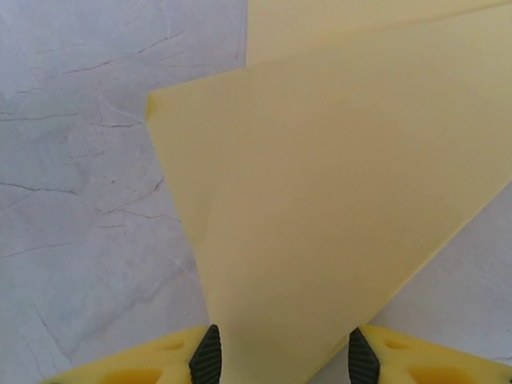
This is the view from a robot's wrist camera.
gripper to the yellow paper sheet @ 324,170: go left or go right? That's right.
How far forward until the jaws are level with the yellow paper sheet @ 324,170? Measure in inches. About 1.4 inches.
